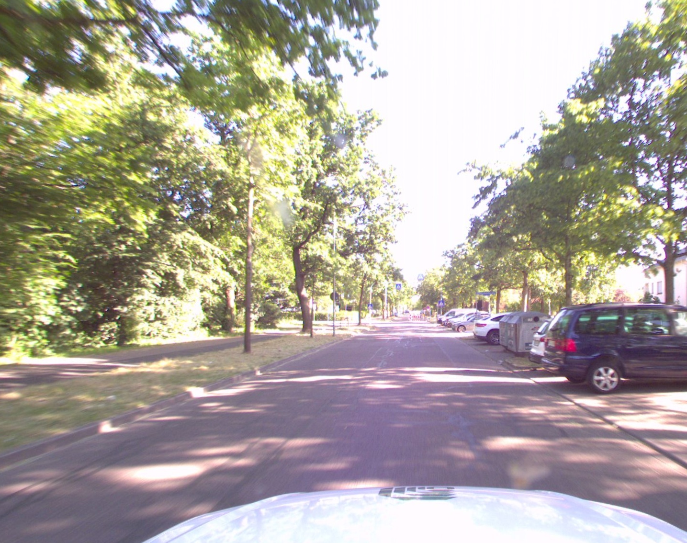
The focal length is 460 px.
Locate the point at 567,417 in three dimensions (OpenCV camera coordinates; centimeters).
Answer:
(330, 211, 628)

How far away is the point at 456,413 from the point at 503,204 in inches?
386

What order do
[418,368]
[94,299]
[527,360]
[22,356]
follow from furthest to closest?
[94,299], [22,356], [527,360], [418,368]

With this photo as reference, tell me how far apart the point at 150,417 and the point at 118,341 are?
17725mm

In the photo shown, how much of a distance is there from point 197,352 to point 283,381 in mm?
7459

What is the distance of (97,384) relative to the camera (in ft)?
34.3

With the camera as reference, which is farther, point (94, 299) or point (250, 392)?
point (94, 299)

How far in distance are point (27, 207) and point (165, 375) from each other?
4952 mm

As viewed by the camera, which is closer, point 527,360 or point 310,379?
point 310,379

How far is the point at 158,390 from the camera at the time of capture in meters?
10.1

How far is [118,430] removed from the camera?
24.0 feet

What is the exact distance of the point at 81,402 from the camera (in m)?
8.56

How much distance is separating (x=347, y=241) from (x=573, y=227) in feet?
85.2

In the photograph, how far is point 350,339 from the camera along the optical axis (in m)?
29.7

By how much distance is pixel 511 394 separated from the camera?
27.2ft

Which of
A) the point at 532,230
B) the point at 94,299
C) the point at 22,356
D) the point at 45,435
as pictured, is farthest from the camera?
the point at 94,299

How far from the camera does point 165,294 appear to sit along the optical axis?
82.7ft

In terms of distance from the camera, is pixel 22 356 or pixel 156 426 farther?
pixel 22 356

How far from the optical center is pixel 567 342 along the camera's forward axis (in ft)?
27.4

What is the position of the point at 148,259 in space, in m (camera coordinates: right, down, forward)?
(-7.81, -0.42, 20.69)

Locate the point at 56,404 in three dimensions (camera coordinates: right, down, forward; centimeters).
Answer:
(-471, 225, 844)

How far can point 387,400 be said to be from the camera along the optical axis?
26.1 feet

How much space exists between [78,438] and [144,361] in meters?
8.94
